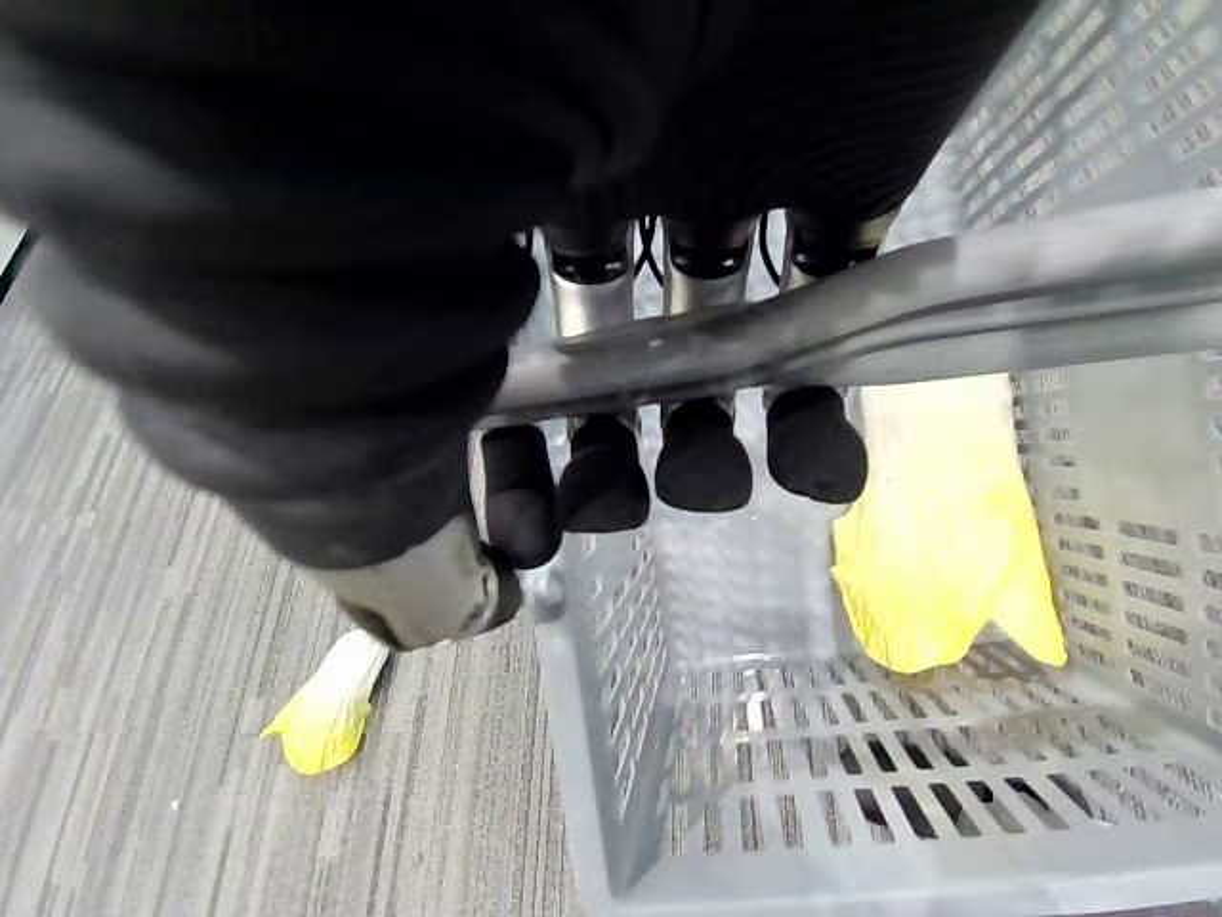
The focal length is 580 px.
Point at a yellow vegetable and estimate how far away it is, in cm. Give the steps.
Location: (319, 725)
Edge pixels: (307, 680), (363, 727)
Size in the image = √((363 - 307)² + (727 - 680)²) = 73 px
Physical size ≈ 9.4 cm
Depth = focal length · physical size / size in the image = 580 · 9.4 / 73 = 74.7 cm
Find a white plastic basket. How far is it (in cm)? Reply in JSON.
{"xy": [1075, 768], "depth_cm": 21.7}
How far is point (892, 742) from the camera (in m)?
0.245
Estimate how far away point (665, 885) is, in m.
0.205
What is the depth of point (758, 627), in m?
0.342
